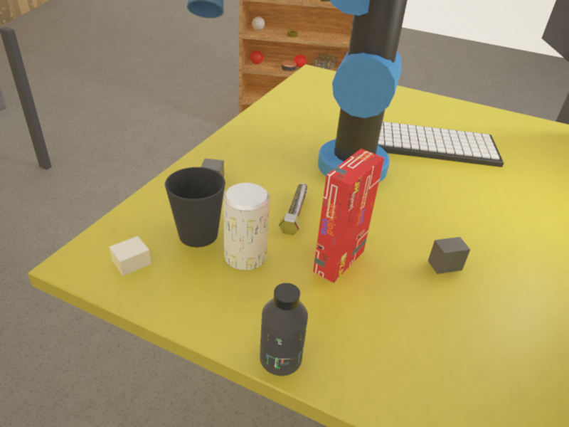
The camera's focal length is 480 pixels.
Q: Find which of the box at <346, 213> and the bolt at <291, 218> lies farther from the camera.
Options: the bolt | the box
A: the bolt
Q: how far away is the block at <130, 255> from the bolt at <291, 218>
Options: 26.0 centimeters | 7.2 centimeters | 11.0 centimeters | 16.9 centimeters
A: 26.0 centimeters
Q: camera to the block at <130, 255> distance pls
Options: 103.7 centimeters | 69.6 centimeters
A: 69.6 centimeters
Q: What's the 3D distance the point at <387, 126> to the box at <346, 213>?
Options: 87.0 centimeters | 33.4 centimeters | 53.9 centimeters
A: 53.9 centimeters
